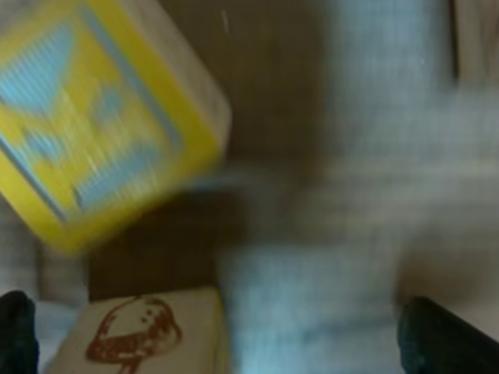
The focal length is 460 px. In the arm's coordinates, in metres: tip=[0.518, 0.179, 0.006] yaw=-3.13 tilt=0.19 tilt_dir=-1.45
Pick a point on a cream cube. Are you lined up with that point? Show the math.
Cream cube: at (142, 350)
Going straight down, the gripper lands at: (227, 318)
Offset right in the image ≈ -0.015 m
Offset up in the image ≈ 0.002 m
Image right, in the arm's axes = (cos(yaw), sin(yaw)) = (cos(-3.13), sin(-3.13)) = (-1.000, -0.012)
Image up, in the arm's axes = (-sin(yaw), cos(yaw)) = (0.012, -1.000)
Move = offset right · image right + offset up · image up = -0.015 · (-1.000, -0.012) + 0.002 · (0.012, -1.000) = (0.015, -0.002) m
New position = tip + move = (0.518, 0.179) + (0.015, -0.002) = (0.533, 0.177) m
Distance to move = √(0.015² + (-0.002)²) = 0.015 m
Lined up (within 0.02 m)? 0.015 < 0.02, so yes
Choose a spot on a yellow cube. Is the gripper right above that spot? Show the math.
Yellow cube: at (85, 108)
Going straight down, the gripper lands at: (227, 318)
Offset right in the image ≈ -0.018 m
Offset up in the image ≈ 0.047 m
Image right, in the arm's axes = (cos(yaw), sin(yaw)) = (cos(-3.13), sin(-3.13)) = (-1.000, -0.012)
Image up, in the arm's axes = (-sin(yaw), cos(yaw)) = (0.012, -1.000)
Move = offset right · image right + offset up · image up = -0.018 · (-1.000, -0.012) + 0.047 · (0.012, -1.000) = (0.019, -0.047) m
New position = tip + move = (0.518, 0.179) + (0.019, -0.047) = (0.537, 0.132) m
Distance to move = √(0.019² + (-0.047)²) = 0.051 m
Lined up (within 0.02 m)? 0.051 ≥ 0.02, so no
